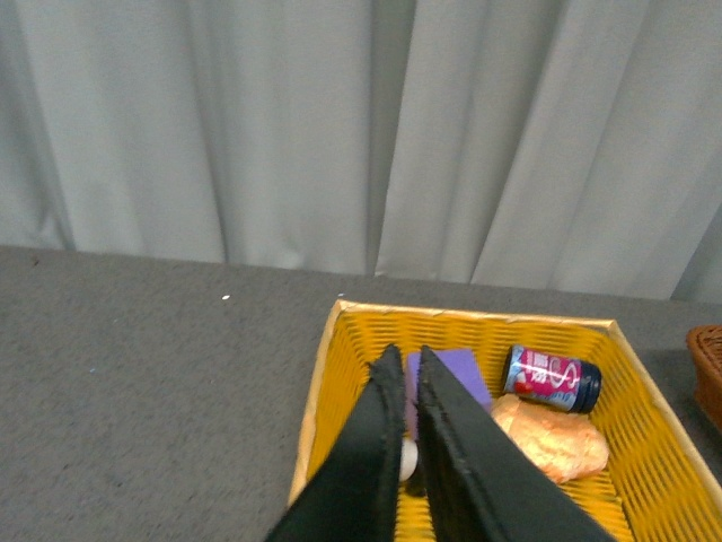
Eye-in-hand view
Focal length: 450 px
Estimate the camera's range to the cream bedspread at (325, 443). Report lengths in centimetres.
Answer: Cream bedspread not visible.
